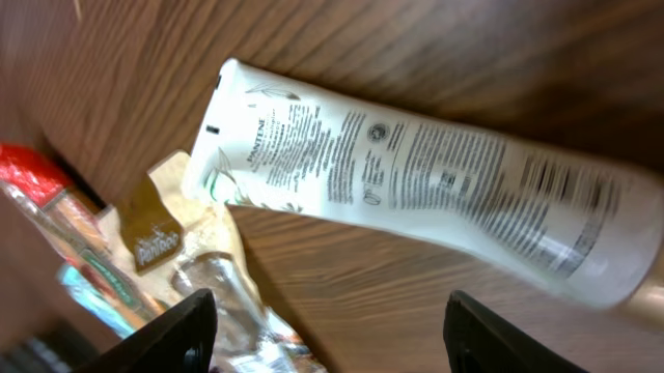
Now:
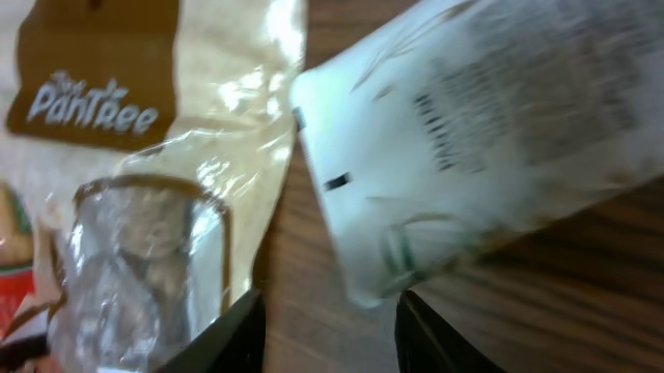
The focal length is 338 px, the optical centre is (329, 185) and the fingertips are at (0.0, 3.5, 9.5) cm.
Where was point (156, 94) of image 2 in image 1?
[170, 226]
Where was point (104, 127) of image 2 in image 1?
[165, 251]
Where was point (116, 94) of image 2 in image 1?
[160, 236]
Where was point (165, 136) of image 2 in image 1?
[183, 240]
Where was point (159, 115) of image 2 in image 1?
[177, 233]
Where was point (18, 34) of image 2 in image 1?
[118, 233]
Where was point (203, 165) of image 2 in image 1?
[204, 243]
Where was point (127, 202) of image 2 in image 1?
[189, 276]
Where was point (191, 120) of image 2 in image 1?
[188, 228]
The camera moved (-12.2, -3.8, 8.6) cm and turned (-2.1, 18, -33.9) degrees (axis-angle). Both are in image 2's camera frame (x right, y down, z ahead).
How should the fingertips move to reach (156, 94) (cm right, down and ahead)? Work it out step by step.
Same point in image 1: (170, 226)
Lens distortion: small
Without the rotation = (170, 226) rotated by (2.1, -18, 33.9) degrees = (27, 68)
Parallax in x = 27 - 156 = -129 px
Pixels from centre = 27 - 329 = -302 px
Depth = (focal length * move right - pixels from centre * move ahead) / parallax = (338 * (-12.2) - (-302) * 8.6) / (-129) = (-4123.6 - (-2597.2)) / (-129) = -1526.4 / (-129) = 11.8 cm
Right of the camera = (x - centre x) * depth / focal length = (156 - 329) * 11.8 / 338 = -6.0 cm
Down from the camera = (y - centre y) * depth / focal length = (94 - 185) * 11.8 / 338 = -3.2 cm
Offset = (right, down, depth) - fingertips = (-6.0, -3.2, 11.8) - (0.0, 3.5, 9.5) = (-6.0, -6.7, 2.3) cm
Between the fingers? no
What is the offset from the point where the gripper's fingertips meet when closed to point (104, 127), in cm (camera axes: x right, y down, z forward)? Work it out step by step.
Same point in image 1: (165, 251)
Lens distortion: small
Without the rotation = (165, 251) rotated by (2.1, -18, 33.9) degrees = (2, 89)
Parallax in x = 2 - 104 = -102 px
Pixels from centre = 2 - 329 = -327 px
Depth = (focal length * move right - pixels from centre * move ahead) / parallax = (338 * (-12.2) - (-327) * 8.6) / (-102) = (-4123.6 - (-2812.2)) / (-102) = -1311.4 / (-102) = 12.9 cm
Right of the camera = (x - centre x) * depth / focal length = (104 - 329) * 12.9 / 338 = -8.6 cm
Down from the camera = (y - centre y) * depth / focal length = (127 - 185) * 12.9 / 338 = -2.2 cm
Offset = (right, down, depth) - fingertips = (-8.6, -2.2, 12.9) - (0.0, 3.5, 9.5) = (-8.6, -5.7, 3.4) cm
Between the fingers? no
